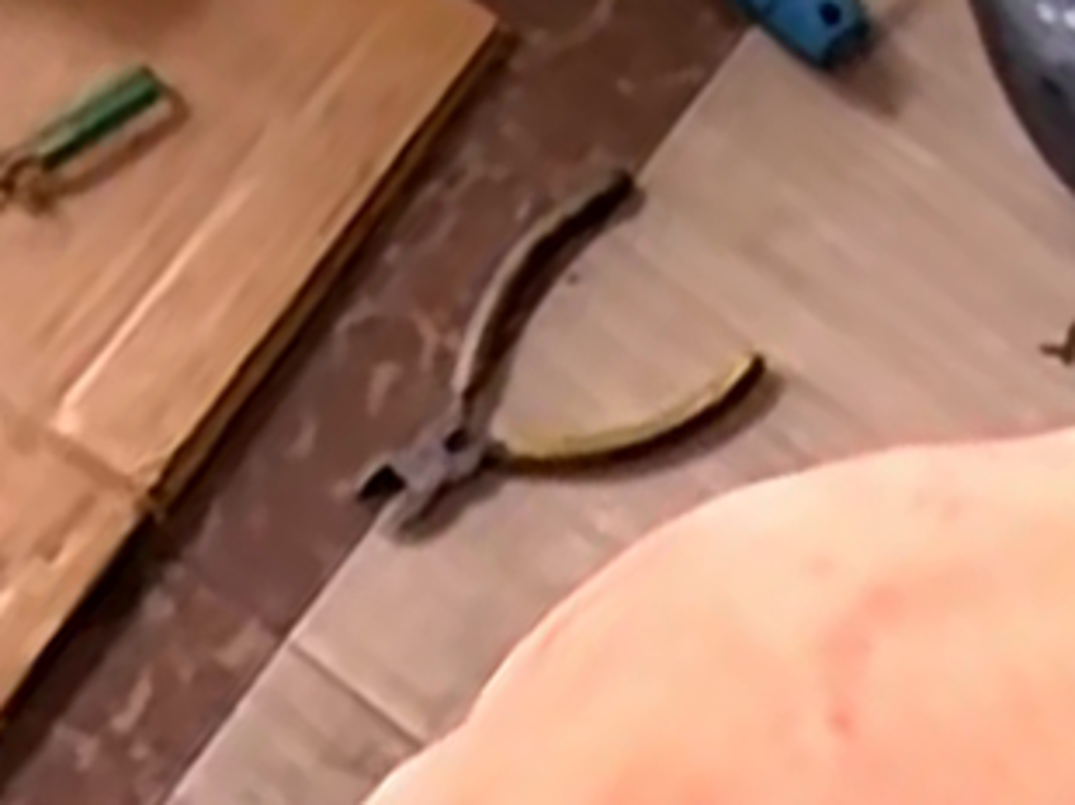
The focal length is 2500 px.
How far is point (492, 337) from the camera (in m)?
0.715
